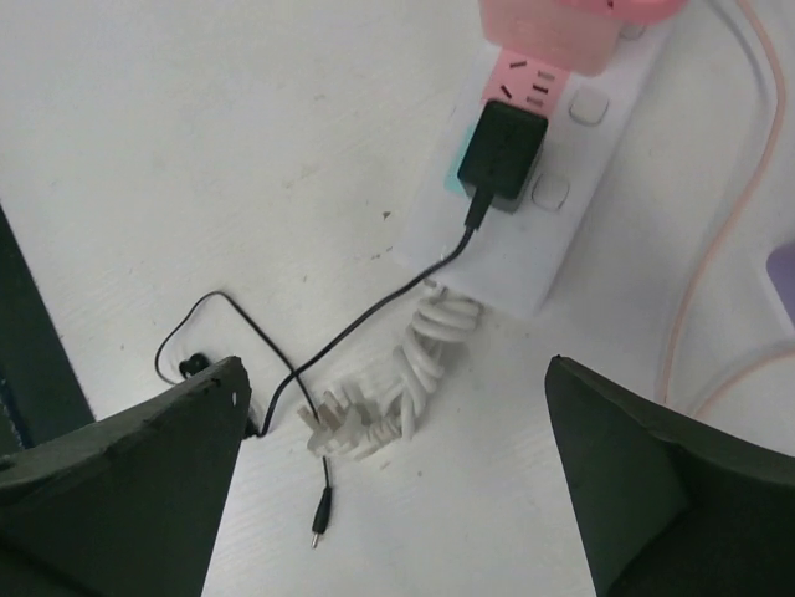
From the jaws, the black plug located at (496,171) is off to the right as seen in the photo.
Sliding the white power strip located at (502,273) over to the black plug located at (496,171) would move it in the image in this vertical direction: up.
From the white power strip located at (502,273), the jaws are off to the left as seen in the photo.
